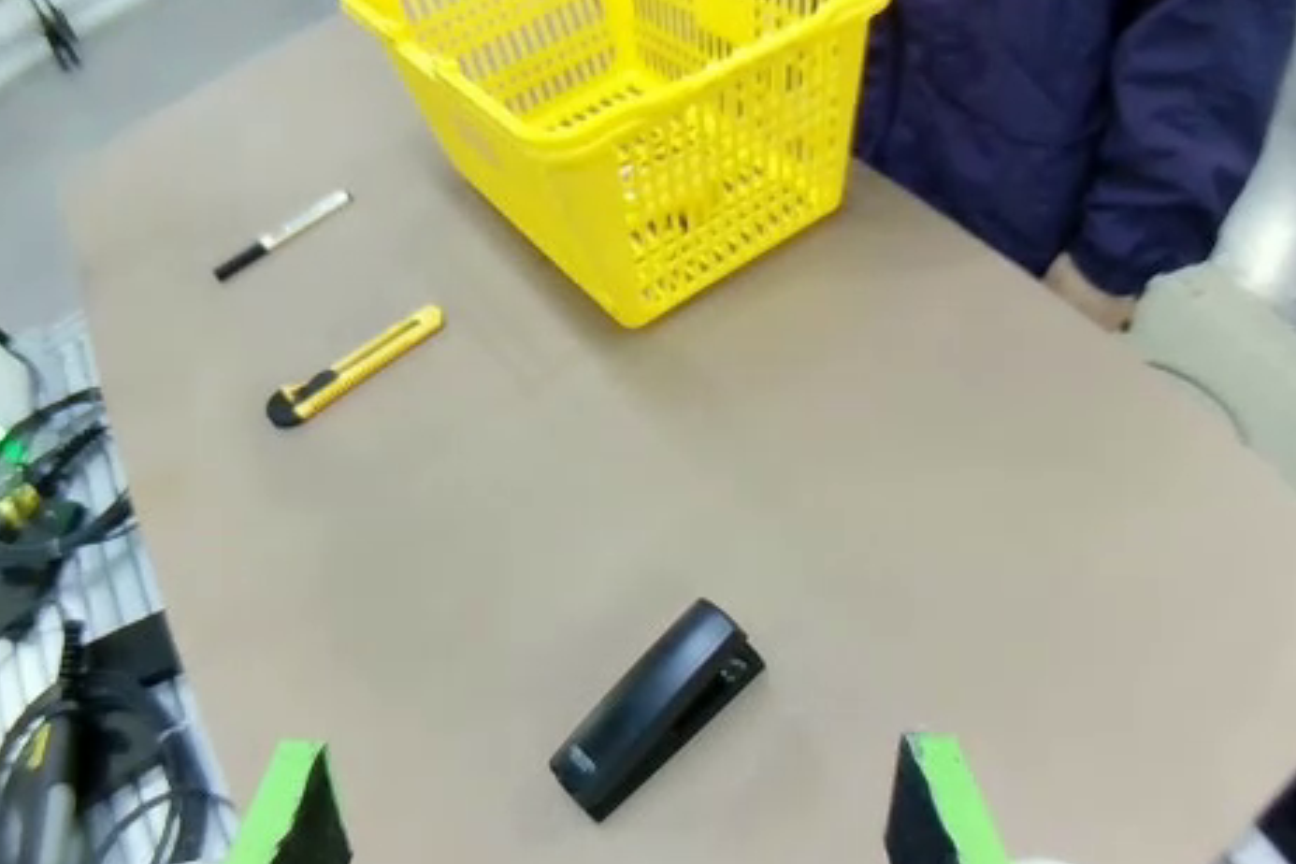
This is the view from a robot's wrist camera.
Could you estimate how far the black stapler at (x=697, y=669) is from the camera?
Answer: Depth: 471 millimetres.
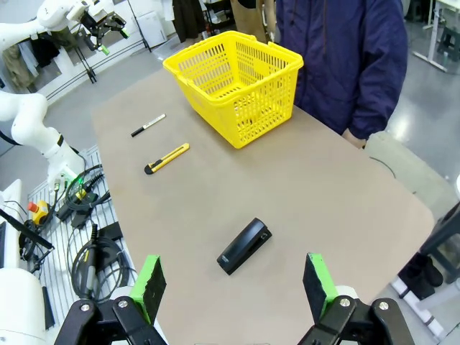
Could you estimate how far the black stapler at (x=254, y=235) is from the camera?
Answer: Depth: 472 millimetres.
